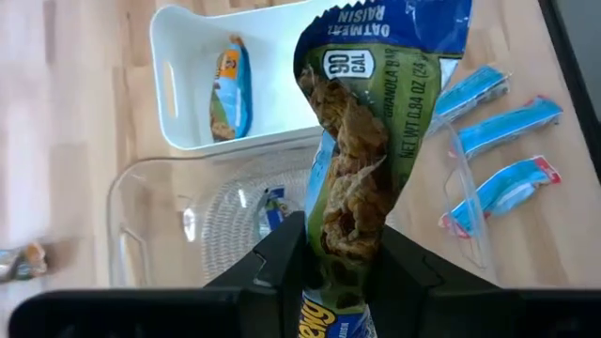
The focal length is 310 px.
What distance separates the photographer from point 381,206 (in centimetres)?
7.3

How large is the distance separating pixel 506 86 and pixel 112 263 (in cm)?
46.2

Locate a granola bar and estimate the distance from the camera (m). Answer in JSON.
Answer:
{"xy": [366, 123], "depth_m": 0.070}

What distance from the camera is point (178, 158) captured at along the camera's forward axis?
0.327 m

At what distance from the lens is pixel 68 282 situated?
0.307 meters

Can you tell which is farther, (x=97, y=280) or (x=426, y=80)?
(x=97, y=280)

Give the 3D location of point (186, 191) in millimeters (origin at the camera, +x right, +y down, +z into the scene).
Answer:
(-124, 20, 322)

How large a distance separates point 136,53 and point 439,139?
1.166ft

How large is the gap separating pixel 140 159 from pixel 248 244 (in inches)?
5.93

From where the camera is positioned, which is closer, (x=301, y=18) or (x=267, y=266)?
(x=267, y=266)

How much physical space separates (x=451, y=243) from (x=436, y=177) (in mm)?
69

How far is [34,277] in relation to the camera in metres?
0.299

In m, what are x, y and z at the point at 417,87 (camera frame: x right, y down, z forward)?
(0.026, -0.019, 0.068)

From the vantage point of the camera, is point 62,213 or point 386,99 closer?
point 386,99

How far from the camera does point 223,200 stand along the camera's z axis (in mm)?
315

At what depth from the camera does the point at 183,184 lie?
1.059ft

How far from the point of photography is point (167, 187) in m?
0.322

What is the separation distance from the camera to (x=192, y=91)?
308 millimetres

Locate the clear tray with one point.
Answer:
(161, 236)
